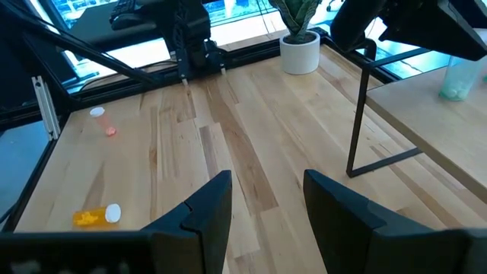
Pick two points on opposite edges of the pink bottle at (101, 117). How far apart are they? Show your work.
Actual size ≈ 6.6 cm
Edges: (93, 108), (114, 133)
Size in pixels = √((114 - 93)² + (133 - 108)²) = 33 px
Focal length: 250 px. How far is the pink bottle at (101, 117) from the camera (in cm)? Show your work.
Depth = focal length × actual size / size in pixels = 250 × 6.6 / 33 = 50.0 cm
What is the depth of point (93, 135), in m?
0.543
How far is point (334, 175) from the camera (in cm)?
37.5
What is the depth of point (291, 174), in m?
0.388
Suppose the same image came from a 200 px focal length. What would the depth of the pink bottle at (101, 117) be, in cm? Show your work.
Depth = focal length × actual size / size in pixels = 200 × 6.6 / 33 = 40.0 cm
